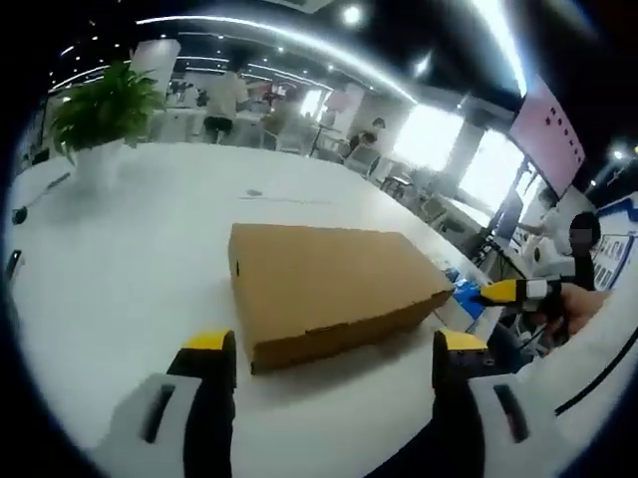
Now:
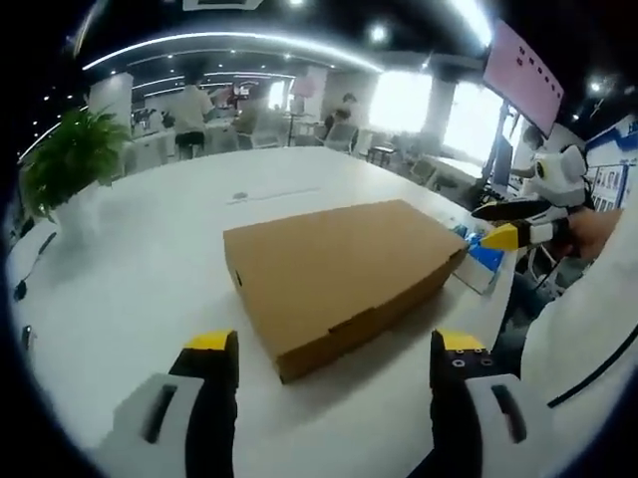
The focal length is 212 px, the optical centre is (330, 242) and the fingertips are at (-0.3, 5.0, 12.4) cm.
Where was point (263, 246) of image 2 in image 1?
[266, 246]
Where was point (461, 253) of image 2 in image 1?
[444, 294]
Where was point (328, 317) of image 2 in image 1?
[309, 322]
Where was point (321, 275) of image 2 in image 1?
[311, 284]
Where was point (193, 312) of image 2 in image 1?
[187, 289]
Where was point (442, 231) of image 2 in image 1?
[432, 271]
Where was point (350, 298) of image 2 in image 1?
[331, 310]
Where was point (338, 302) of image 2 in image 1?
[319, 310]
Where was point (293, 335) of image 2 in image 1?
[275, 328]
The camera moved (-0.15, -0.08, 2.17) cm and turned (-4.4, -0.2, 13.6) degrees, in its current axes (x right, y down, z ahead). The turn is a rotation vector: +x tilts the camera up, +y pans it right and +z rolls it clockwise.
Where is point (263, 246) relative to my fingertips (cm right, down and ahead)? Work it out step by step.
Match in image 1: (266, 246)
Lens distortion: small
Corrected for the turn = (266, 246) rotated by (4.4, 0.2, -13.6) degrees = (268, 245)
Disparity in x = 268 - 263 = 5 px, too small to triangulate
Depth ~ 20.0 cm
Right of the camera ~ -6.5 cm
Down from the camera ~ 0.3 cm
From the fingertips = (right, down, depth) - fingertips = (-6.5, 0.3, 20.0) - (-0.3, 5.0, 12.4) = (-6.2, -4.7, 7.6) cm
Between the fingers? no
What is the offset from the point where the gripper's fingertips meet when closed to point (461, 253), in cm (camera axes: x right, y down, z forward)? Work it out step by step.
Match in image 1: (444, 294)
Lens distortion: too large to triangulate
Depth ~ 25.6 cm
Right of the camera ~ 18.3 cm
Down from the camera ~ 1.5 cm
From the fingertips = (right, down, depth) - fingertips = (18.3, 1.5, 25.6) - (-0.3, 5.0, 12.4) = (18.6, -3.5, 13.2) cm
Between the fingers? no
